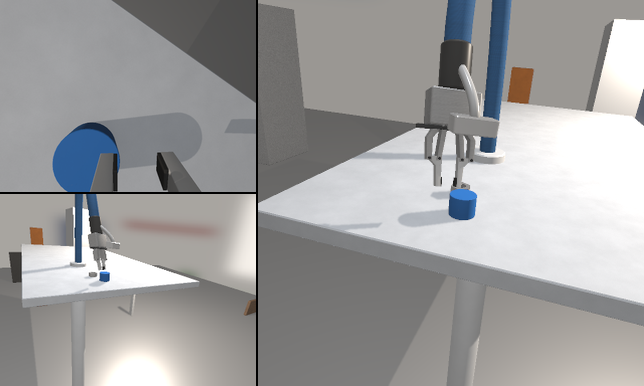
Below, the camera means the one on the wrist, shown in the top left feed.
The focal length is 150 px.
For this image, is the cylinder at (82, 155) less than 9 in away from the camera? Yes.
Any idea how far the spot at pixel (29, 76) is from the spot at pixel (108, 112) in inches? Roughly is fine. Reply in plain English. Just about 3 in.
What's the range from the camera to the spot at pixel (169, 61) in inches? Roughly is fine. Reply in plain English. It's roughly 6 in from the lens.
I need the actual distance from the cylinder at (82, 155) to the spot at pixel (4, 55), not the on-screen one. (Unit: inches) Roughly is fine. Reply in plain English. About 4 in.
